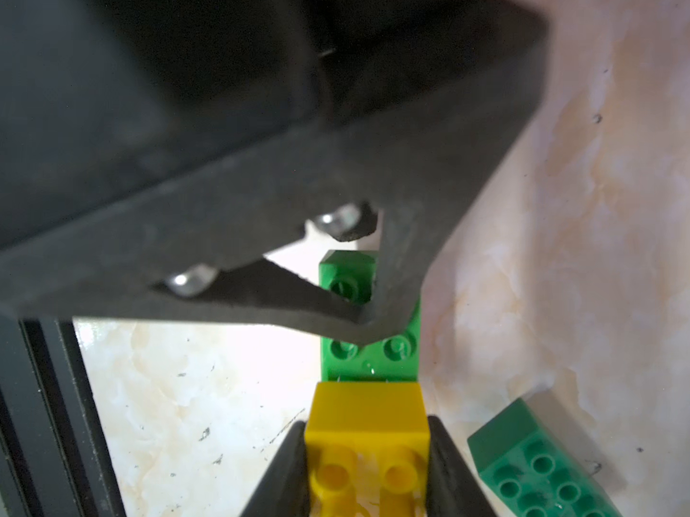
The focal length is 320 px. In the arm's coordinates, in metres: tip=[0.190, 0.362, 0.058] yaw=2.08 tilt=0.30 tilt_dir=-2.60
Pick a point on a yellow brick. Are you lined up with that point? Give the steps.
Yellow brick: pixel (366, 407)
Going straight down, the gripper lands at: (372, 442)
Offset right in the image ≈ -0.002 m
Offset up in the image ≈ 0.014 m
Image right, in the arm's axes = (cos(yaw), sin(yaw)) = (cos(2.08), sin(2.08)) = (-0.487, 0.873)
Image up, in the arm's axes = (-sin(yaw), cos(yaw)) = (-0.873, -0.487)
Move = offset right * image right + offset up * image up = -0.002 * (-0.487, 0.873) + 0.014 * (-0.873, -0.487) = (-0.011, -0.009) m
New position = tip + move = (0.190, 0.362) + (-0.011, -0.009) = (0.179, 0.353) m
Distance to move = sqrt((-0.011)^2 + (-0.009)^2) = 0.014 m
Lined up (within 0.02 m)? 0.014 < 0.02, so yes
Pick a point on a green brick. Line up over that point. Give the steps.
Green brick: pixel (366, 361)
Going straight down, the gripper lands at: (372, 442)
Offset right in the image ≈ -0.001 m
Offset up in the image ≈ 0.020 m
Image right, in the arm's axes = (cos(yaw), sin(yaw)) = (cos(2.08), sin(2.08)) = (-0.487, 0.873)
Image up, in the arm's axes = (-sin(yaw), cos(yaw)) = (-0.873, -0.487)
Move = offset right * image right + offset up * image up = -0.001 * (-0.487, 0.873) + 0.020 * (-0.873, -0.487) = (-0.017, -0.011) m
New position = tip + move = (0.190, 0.362) + (-0.017, -0.011) = (0.173, 0.351) m
Distance to move = sqrt((-0.017)^2 + (-0.011)^2) = 0.02025 m
Lined up before the move (within 0.02 m)? 0.02025 >= 0.02, so no
